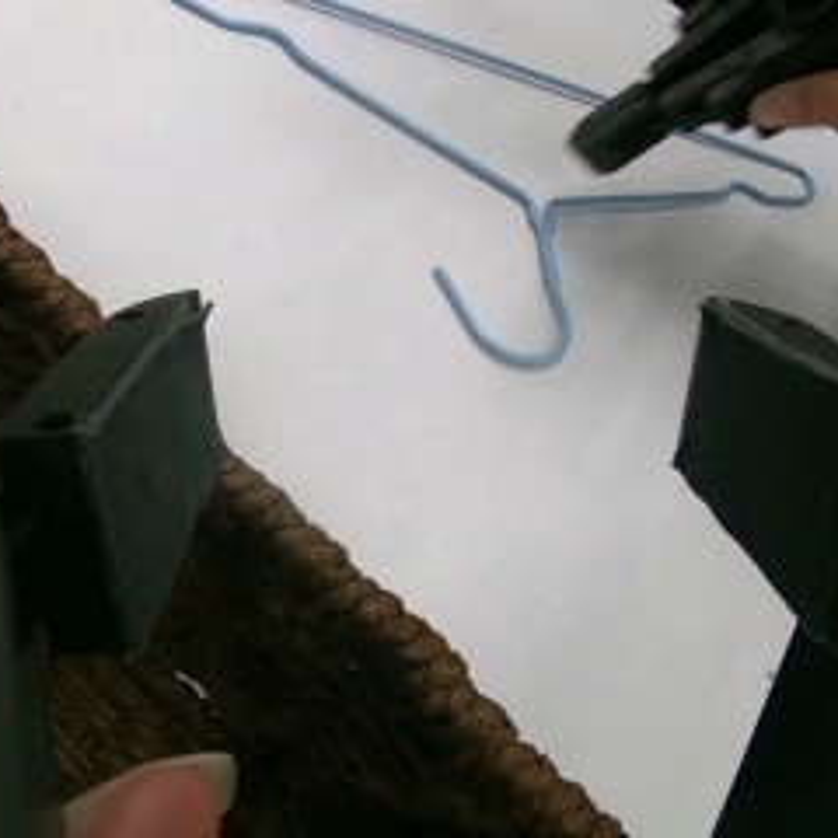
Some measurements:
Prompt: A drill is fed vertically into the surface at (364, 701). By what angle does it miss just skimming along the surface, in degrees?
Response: 0

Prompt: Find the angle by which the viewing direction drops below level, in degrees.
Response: 53

